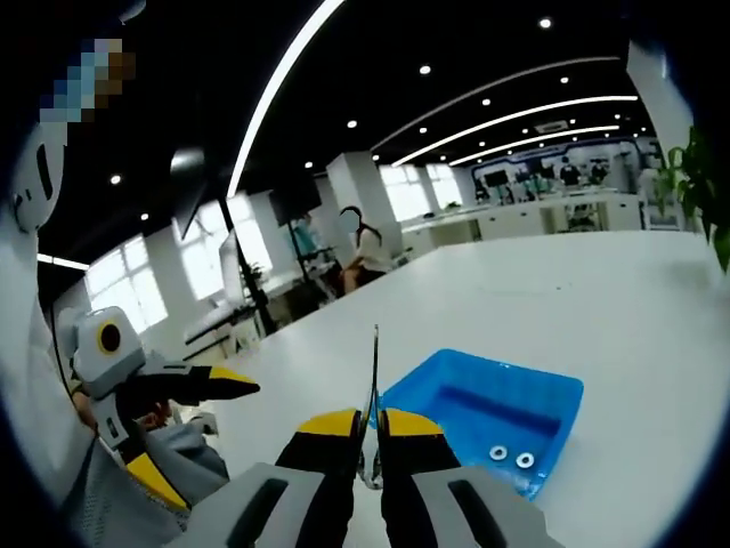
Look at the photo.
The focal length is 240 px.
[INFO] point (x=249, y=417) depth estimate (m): 0.32
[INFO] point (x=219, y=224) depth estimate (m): 3.56
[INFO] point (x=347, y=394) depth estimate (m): 0.32
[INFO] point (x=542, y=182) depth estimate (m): 3.62
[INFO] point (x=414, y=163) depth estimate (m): 5.20
